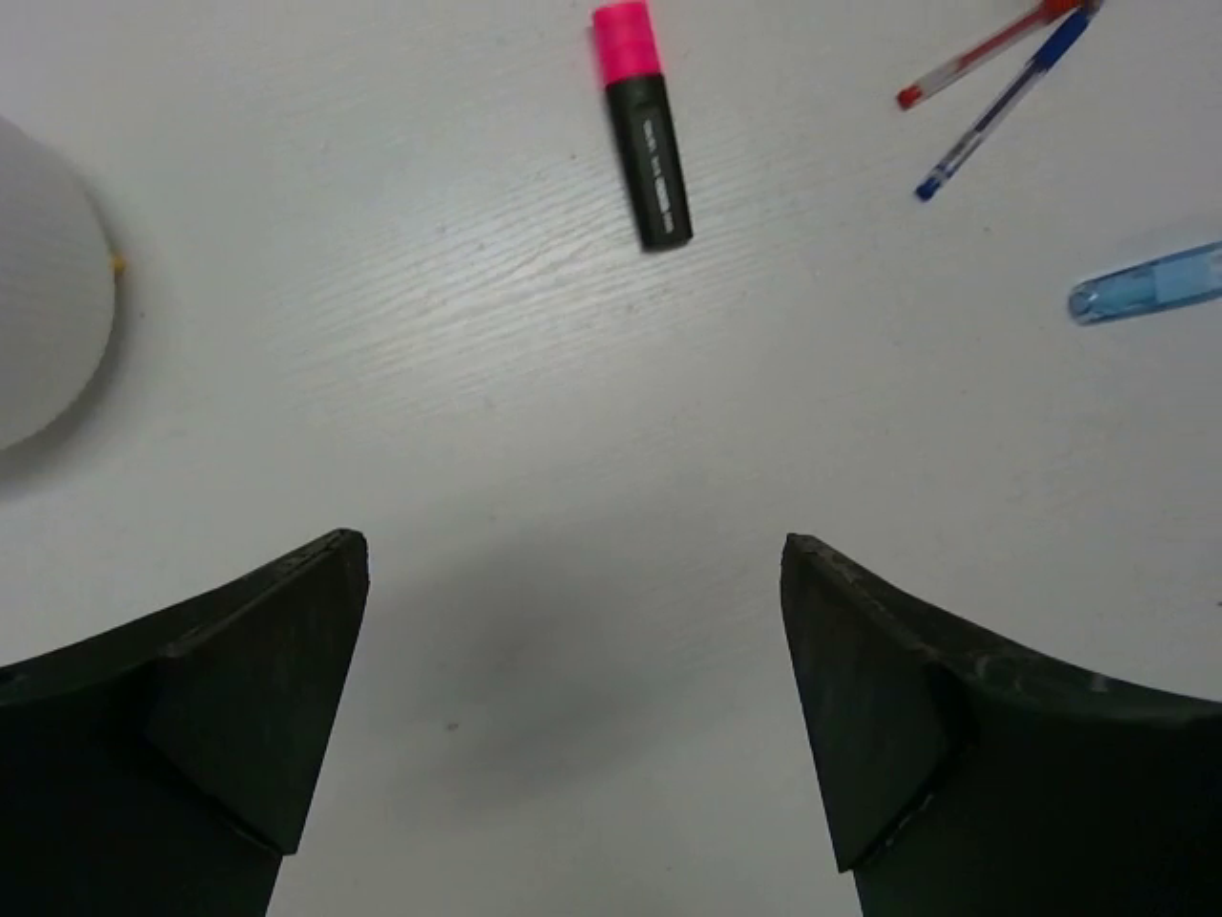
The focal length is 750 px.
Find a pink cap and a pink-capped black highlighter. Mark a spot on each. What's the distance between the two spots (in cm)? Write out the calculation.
Pink cap: pixel (625, 42), depth ≈ 32.5 cm
Pink-capped black highlighter: pixel (634, 81), depth ≈ 32.6 cm
Gap in the image plane ≈ 1.7 cm
Depth gap = 32.6 − 32.5 = 0.1 cm
Straight-line distance = √(gap in the image plane² + depth gap²) = √(1.7² + 0.1²) = 1.7 cm
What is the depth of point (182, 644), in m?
0.09
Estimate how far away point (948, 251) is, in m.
0.36
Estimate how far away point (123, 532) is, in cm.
33.6
